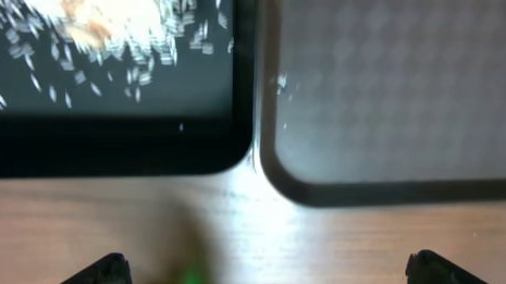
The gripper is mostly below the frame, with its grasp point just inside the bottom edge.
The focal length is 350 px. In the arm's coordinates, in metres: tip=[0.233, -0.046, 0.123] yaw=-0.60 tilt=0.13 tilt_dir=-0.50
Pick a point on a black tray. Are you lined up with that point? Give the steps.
Black tray: pixel (434, 68)
Going straight down, the gripper lands at: (239, 112)
Gap right in the picture ≈ 0.122 m
Gap up in the picture ≈ 0.022 m
Picture right, in the arm's axes = (cos(yaw), sin(yaw)) = (cos(-0.60), sin(-0.60)) = (0.825, -0.565)
Picture up, in the arm's axes = (-sin(yaw), cos(yaw)) = (0.565, 0.825)
Move = gap right × picture right + gap up × picture up = 0.122 × (0.825, -0.565) + 0.022 × (0.565, 0.825) = (0.113, -0.051) m
New position = tip + move = (0.233, -0.046) + (0.113, -0.051) = (0.346, -0.097) m
Distance to move = √(0.113² + (-0.051)²) = 0.124 m
Lined up (within 0.02 m)? 0.124 ≥ 0.02, so no
